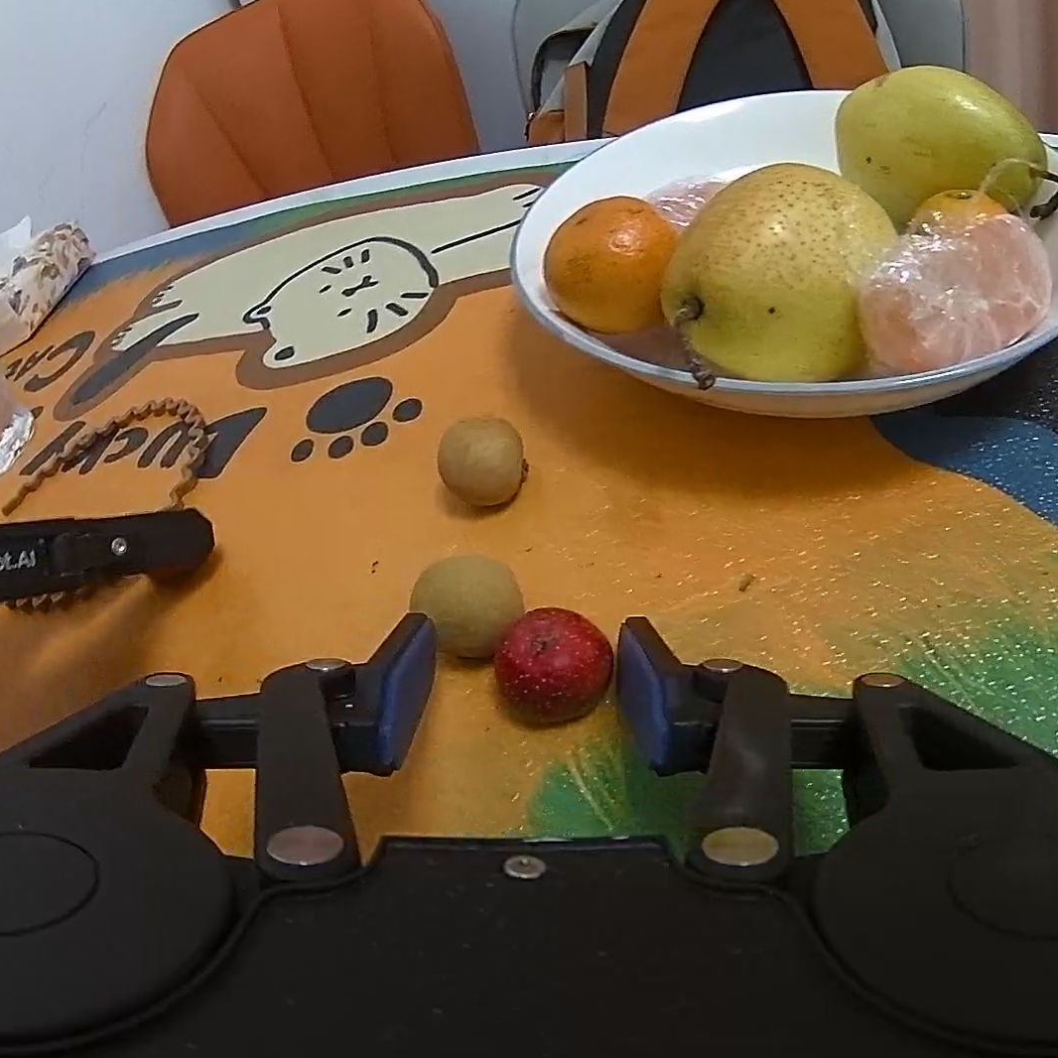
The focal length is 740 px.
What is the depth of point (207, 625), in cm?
21.6
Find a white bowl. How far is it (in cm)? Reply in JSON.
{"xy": [731, 137], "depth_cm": 28.7}
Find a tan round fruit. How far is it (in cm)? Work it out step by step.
Location: (478, 451)
Endpoints: (437, 462), (525, 462)
Size in the image = 525 − 437 = 88 px
Physical size ≈ 2.6 cm
Depth = focal length × physical size ÷ size in the image = 740 × 2.6 ÷ 88 = 21.9 cm
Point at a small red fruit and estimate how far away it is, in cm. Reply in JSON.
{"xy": [555, 657], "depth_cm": 15.2}
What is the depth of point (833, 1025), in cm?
3.6
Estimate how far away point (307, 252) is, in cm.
41.2
